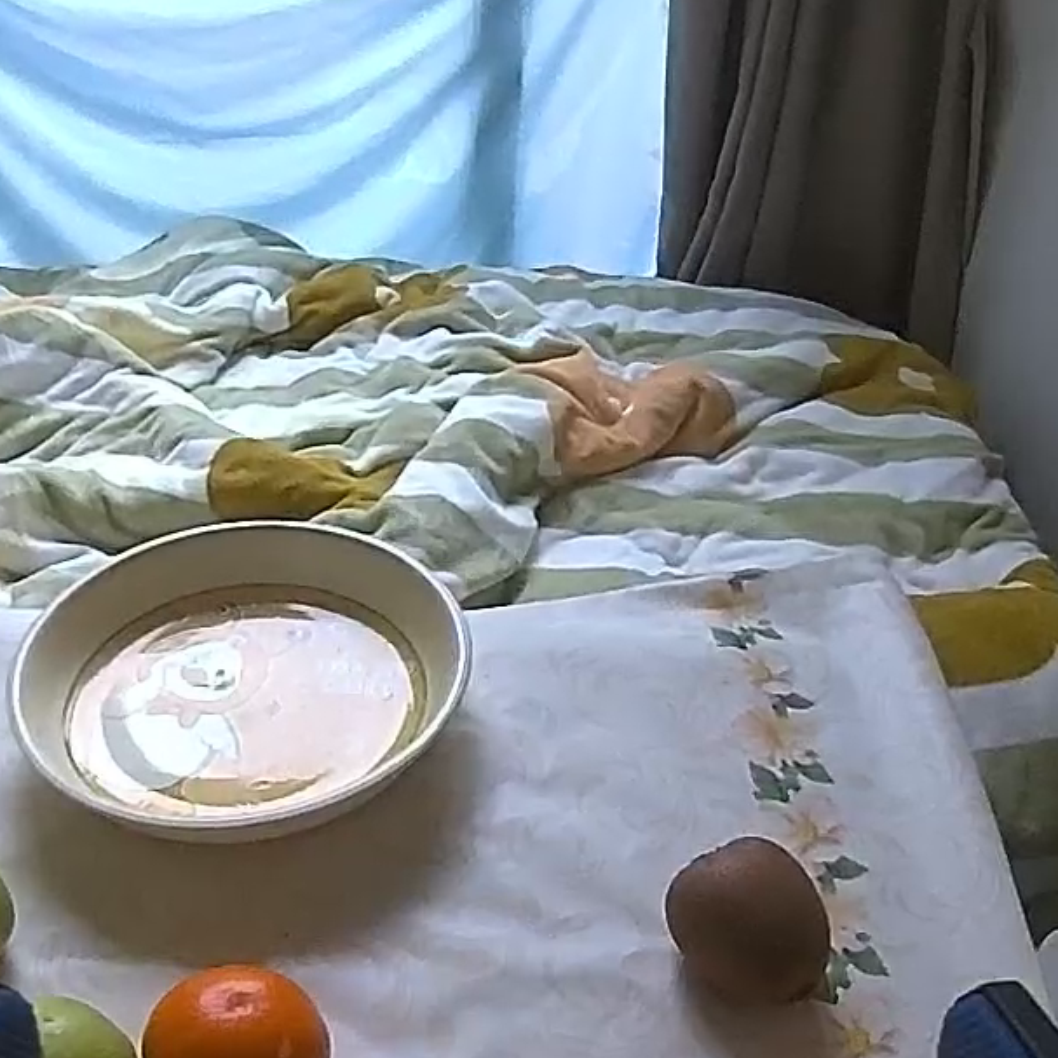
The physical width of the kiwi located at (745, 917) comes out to 51 millimetres.
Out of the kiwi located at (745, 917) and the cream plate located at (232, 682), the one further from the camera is the cream plate.
